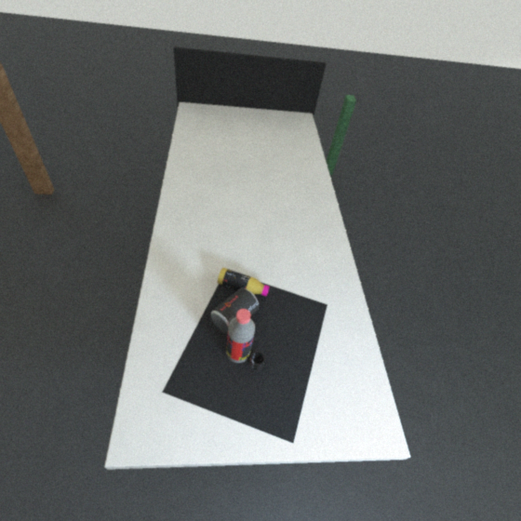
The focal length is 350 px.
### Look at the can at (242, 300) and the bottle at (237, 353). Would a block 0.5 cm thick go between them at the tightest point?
Yes.

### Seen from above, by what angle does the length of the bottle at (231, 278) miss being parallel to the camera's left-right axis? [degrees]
18 deg.

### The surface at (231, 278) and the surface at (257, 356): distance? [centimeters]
22.7 cm.

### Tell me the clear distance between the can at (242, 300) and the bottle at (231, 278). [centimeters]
1.4 cm.

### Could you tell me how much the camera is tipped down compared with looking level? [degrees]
49 deg.

